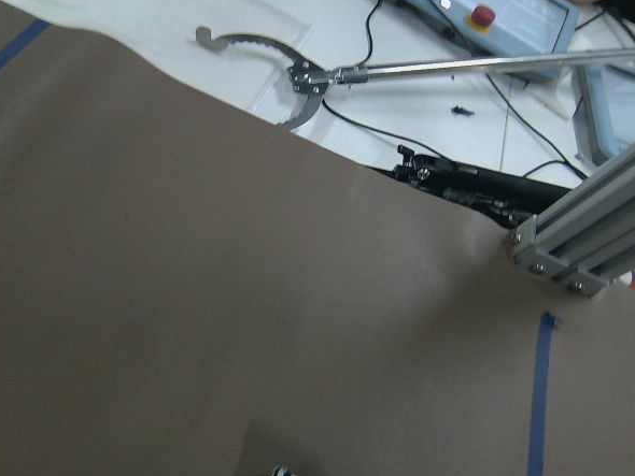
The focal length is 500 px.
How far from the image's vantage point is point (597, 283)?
347 mm

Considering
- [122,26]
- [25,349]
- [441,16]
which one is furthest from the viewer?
[441,16]

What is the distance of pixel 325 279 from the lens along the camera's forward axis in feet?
1.008

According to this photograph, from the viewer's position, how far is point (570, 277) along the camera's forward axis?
35.1 centimetres

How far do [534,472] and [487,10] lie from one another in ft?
1.588

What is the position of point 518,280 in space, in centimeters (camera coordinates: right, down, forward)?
(14.1, 3.0, 35.3)

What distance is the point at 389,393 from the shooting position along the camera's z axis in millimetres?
284

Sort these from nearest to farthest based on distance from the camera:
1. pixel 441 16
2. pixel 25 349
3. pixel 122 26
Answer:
pixel 25 349, pixel 122 26, pixel 441 16

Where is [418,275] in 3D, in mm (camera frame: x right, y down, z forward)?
(66, 25, 330)

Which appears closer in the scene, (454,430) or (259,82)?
(454,430)

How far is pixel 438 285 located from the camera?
1.086 feet

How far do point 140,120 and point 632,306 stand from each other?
377 millimetres

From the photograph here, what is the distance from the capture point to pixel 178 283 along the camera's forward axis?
0.278m

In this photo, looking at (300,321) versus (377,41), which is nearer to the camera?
(300,321)

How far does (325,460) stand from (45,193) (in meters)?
0.210

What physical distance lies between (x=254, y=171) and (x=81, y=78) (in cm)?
12.6

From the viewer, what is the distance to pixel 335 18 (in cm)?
57.5

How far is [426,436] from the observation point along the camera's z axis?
10.96 inches

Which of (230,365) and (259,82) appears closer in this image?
(230,365)

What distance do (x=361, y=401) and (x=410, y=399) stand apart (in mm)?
31

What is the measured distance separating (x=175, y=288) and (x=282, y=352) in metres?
0.069

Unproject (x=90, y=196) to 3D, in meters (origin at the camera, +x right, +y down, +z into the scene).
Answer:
(-0.130, -0.024, 0.287)

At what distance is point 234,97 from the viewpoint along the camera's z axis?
48.8cm
